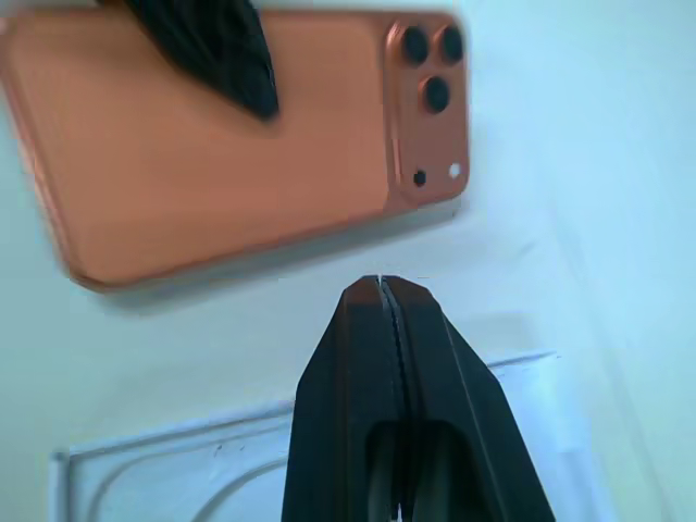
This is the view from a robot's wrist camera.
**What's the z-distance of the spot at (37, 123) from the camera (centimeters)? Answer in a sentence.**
The distance from the camera to the spot at (37, 123) is 11.5 cm.

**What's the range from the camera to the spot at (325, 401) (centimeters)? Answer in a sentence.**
The camera sees the spot at (325, 401) at a depth of 6.2 cm.

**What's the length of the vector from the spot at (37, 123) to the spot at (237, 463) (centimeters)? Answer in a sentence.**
The estimated distance from the spot at (237, 463) to the spot at (37, 123) is 12.1 cm.

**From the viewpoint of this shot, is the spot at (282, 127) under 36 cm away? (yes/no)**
Yes.

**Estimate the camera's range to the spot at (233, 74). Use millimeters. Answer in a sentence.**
The spot at (233, 74) is at a depth of 133 mm.

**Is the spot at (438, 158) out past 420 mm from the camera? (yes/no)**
No.

